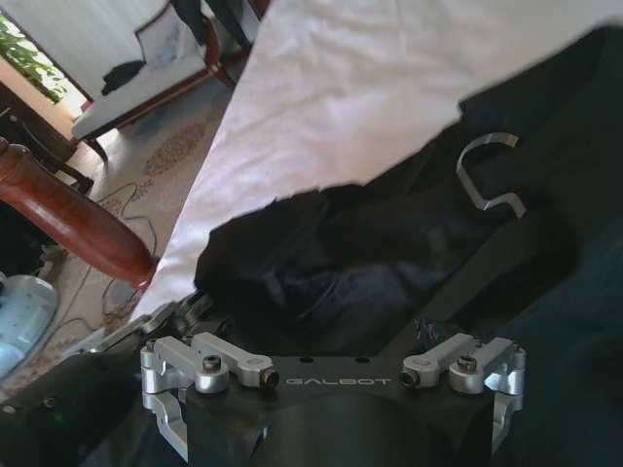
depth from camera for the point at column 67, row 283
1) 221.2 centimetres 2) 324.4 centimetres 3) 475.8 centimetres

1

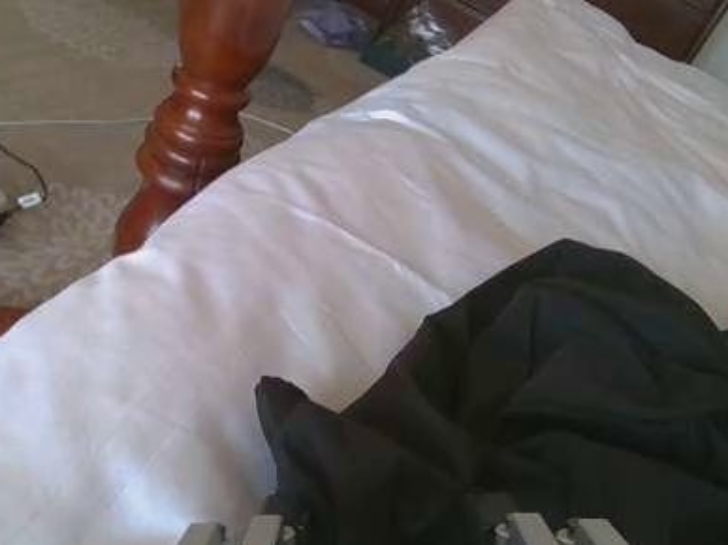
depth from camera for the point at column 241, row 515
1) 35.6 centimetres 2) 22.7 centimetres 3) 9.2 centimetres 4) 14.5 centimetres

2

